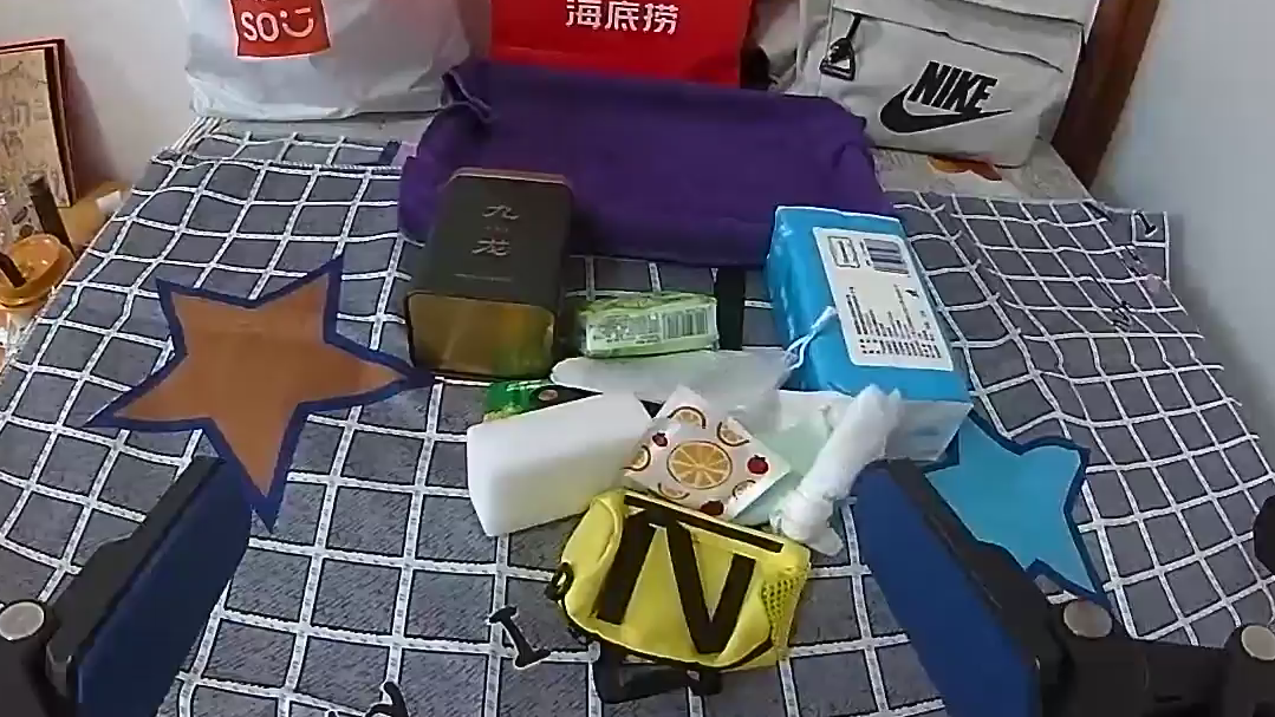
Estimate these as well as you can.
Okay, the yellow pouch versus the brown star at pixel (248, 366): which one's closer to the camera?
The yellow pouch
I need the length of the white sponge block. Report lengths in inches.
3.0 inches
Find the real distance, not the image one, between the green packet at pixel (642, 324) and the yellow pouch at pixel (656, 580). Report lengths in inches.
5.5 inches
